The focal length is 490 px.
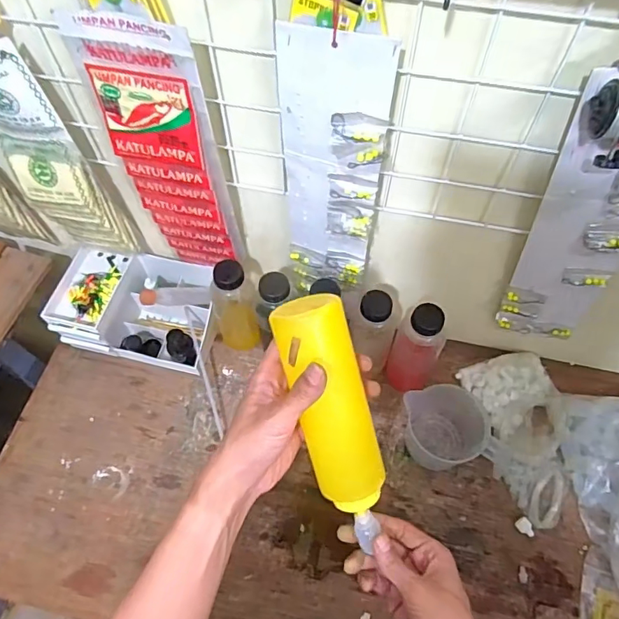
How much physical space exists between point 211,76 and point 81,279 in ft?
1.454

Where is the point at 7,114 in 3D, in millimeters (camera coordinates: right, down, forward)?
(-316, -204, 514)

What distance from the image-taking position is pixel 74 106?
54.3cm

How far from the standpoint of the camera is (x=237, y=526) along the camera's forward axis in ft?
1.302

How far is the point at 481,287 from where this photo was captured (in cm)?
68.0

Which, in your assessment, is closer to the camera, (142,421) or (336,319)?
(336,319)

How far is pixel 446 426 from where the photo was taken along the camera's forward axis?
0.736 metres

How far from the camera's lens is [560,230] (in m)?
0.507

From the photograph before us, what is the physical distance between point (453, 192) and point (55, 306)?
1.937 ft

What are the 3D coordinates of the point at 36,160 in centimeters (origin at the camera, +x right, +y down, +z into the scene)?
(-31.4, -17.2, 56.6)

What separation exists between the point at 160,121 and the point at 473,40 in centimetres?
28.9

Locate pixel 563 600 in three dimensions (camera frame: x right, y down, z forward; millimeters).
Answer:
(324, 372, 624)

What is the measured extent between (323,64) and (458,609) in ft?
1.531

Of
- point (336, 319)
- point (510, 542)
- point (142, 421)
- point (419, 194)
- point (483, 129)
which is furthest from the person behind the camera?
point (142, 421)

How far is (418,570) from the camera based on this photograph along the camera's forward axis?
1.484ft

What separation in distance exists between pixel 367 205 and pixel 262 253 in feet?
0.785

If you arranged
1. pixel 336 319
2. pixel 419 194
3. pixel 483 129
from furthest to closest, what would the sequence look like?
pixel 419 194, pixel 483 129, pixel 336 319

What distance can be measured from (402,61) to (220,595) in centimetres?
64.0

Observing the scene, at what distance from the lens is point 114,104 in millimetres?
469

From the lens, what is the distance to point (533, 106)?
0.423m

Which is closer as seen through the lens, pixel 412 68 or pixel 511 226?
pixel 412 68

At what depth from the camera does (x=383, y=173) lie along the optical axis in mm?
522

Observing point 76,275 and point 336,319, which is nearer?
point 336,319
